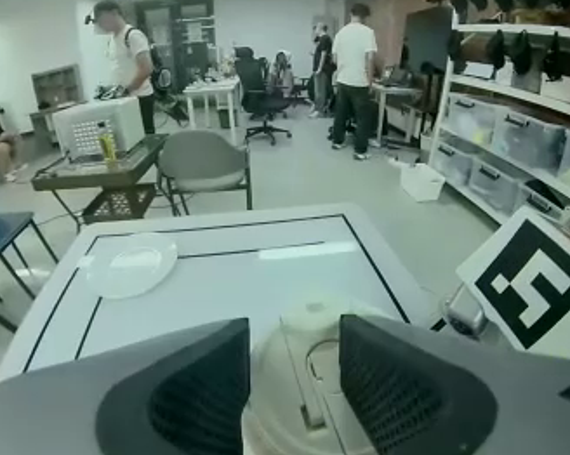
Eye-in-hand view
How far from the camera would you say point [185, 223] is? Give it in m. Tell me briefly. The image puts point [185, 223] at a depth of 0.52 m.
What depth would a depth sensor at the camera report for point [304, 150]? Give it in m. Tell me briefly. Point [304, 150] lies at roughly 3.27 m from the camera.
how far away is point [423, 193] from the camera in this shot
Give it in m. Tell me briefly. The camera depth at point [423, 193] is 2.18 m.
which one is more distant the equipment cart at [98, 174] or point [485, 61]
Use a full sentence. Depth comparison of the equipment cart at [98, 174] and point [485, 61]: the farther is point [485, 61].
